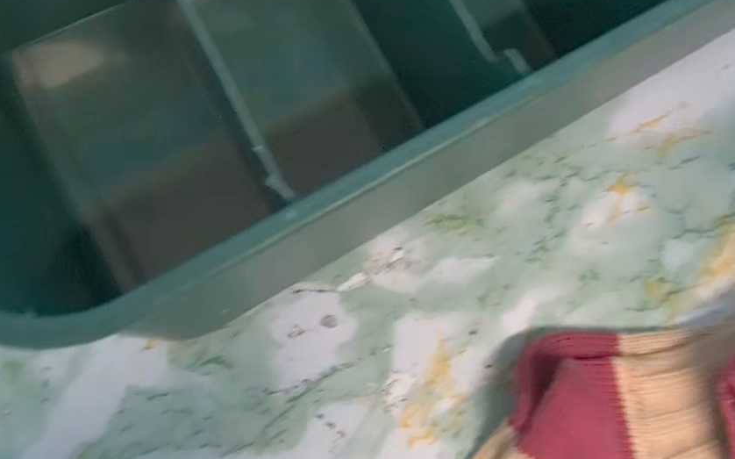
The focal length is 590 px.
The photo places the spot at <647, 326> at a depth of 19.9 cm.
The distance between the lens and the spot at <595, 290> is 20.2 cm.
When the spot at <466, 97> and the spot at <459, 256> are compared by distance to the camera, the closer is the spot at <466, 97>.
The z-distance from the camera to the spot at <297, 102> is 21.5 cm.
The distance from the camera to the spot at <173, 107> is 21.2 cm.
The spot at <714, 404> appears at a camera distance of 18.6 cm.
